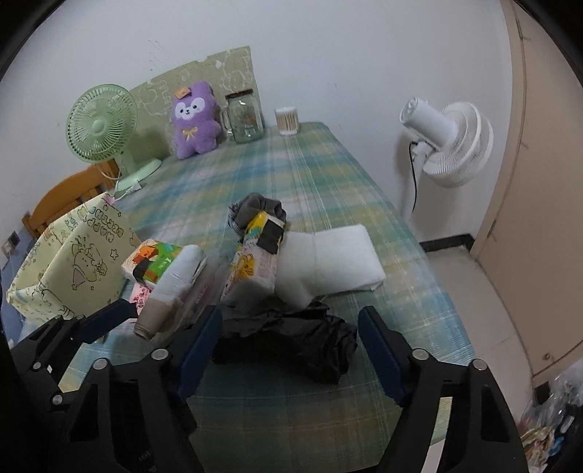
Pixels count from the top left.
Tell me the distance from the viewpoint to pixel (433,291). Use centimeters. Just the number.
16.0
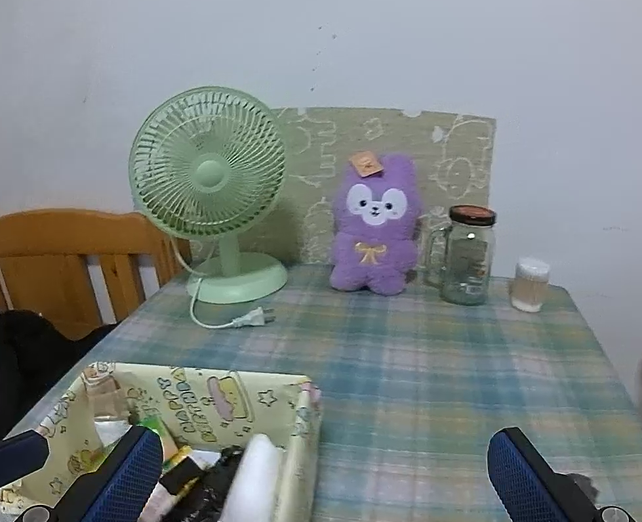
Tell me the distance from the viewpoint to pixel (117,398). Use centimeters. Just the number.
28.5
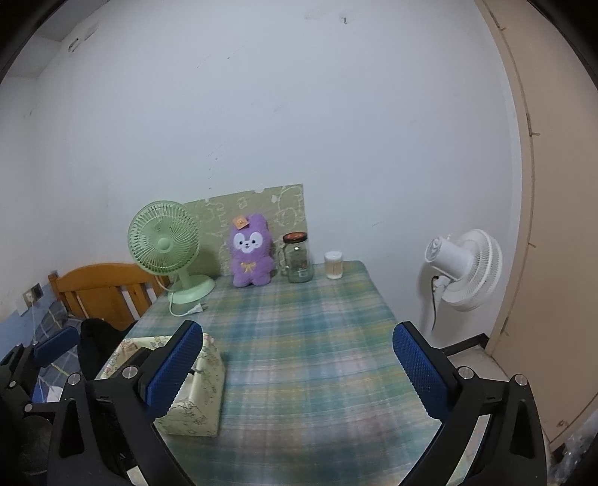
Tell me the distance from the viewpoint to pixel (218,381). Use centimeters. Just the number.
33.2
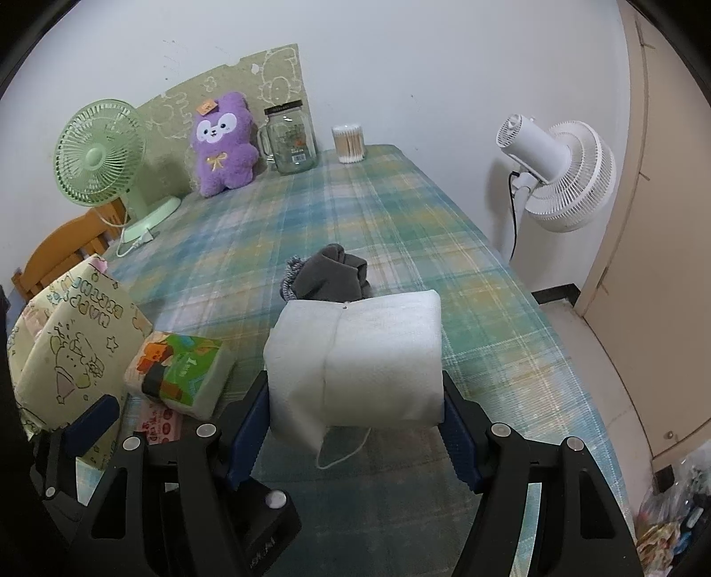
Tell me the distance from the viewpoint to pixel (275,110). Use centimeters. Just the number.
37.4
